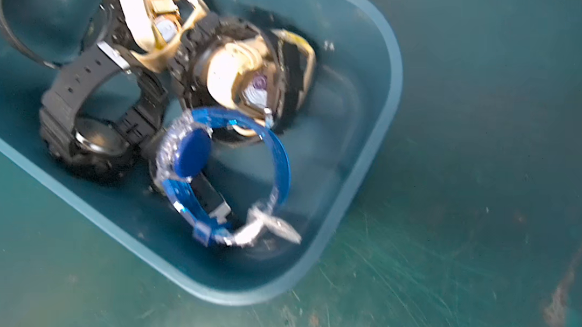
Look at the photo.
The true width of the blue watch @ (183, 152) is 0.077 meters.
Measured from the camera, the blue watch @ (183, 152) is 0.207 meters away.
